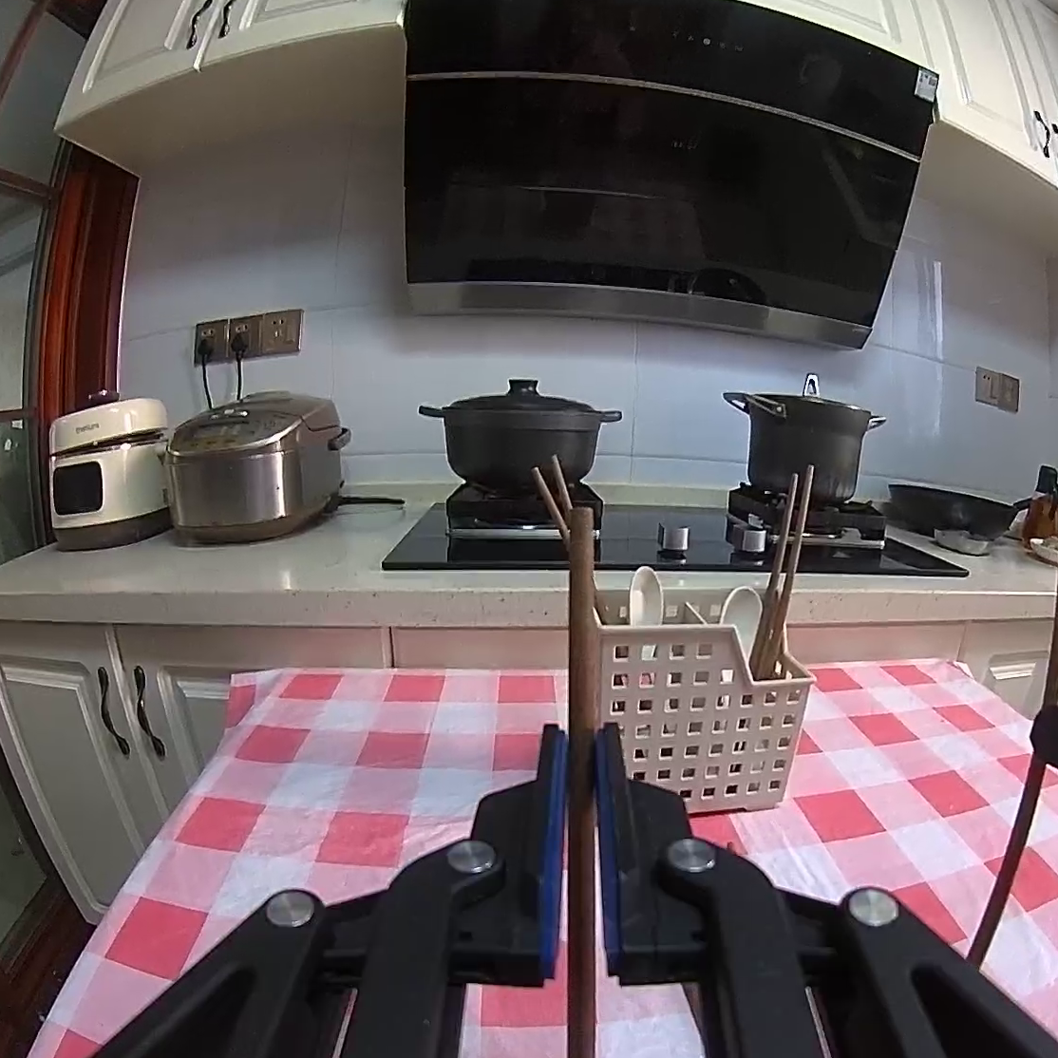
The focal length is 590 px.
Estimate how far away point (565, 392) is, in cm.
110.3
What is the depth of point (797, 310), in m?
0.98
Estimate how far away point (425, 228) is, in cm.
82.5
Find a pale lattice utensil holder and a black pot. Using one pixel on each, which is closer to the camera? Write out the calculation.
Pale lattice utensil holder: at (713, 735), depth ≈ 36.9 cm
Black pot: at (497, 435), depth ≈ 76.2 cm
Comparison: 36.9 < 76.2
Closer to the camera: pale lattice utensil holder
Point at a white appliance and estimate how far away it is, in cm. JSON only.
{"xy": [106, 452], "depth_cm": 68.7}
